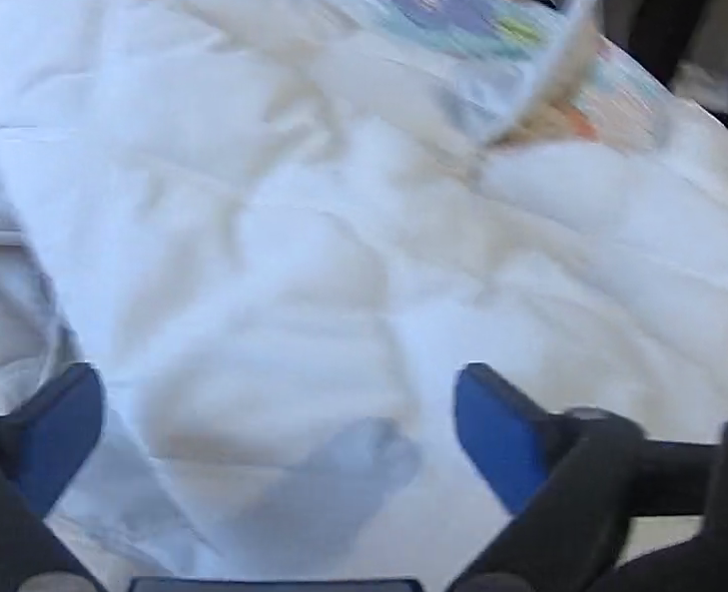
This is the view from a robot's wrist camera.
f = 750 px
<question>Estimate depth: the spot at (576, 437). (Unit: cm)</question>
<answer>10.4 centimetres</answer>
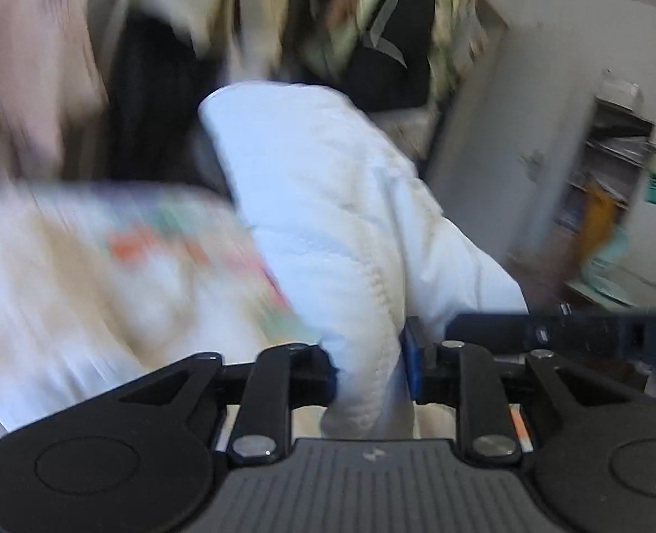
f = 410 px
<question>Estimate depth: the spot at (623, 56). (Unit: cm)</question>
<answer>197.8 centimetres</answer>
